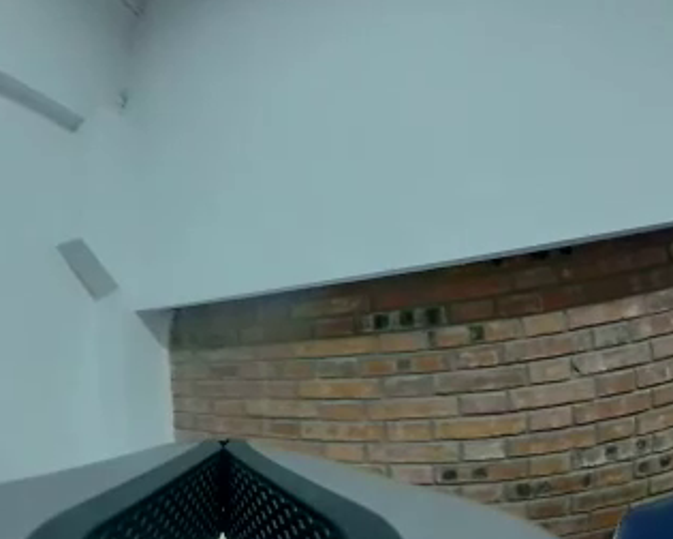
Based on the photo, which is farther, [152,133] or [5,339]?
[152,133]

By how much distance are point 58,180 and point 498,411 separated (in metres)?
1.503

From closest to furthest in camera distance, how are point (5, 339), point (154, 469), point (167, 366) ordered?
point (154, 469)
point (5, 339)
point (167, 366)

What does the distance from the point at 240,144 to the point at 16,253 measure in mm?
773

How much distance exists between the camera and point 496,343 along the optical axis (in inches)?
32.18

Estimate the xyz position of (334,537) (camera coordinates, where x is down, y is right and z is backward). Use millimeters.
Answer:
(58, 3, -59)

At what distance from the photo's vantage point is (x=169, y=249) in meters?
0.908

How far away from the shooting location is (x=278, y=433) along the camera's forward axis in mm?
883

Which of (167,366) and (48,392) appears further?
(167,366)

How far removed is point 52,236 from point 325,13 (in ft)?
3.829

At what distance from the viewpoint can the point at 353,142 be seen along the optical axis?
834mm

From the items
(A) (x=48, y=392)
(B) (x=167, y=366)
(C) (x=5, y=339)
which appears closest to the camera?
(C) (x=5, y=339)

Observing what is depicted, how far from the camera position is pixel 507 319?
823 millimetres

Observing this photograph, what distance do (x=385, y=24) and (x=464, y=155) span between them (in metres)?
0.484

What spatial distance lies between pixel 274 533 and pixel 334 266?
0.720 metres

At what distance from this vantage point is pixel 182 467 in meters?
0.076

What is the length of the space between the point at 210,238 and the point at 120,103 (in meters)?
0.830

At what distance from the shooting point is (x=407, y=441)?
81.1cm

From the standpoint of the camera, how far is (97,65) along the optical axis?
3.158 ft

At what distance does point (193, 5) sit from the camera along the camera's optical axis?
112.3cm

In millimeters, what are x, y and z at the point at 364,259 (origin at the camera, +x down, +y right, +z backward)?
(-22, 65, -775)

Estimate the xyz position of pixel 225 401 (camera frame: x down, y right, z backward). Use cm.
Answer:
(42.5, -33.7, -93.7)
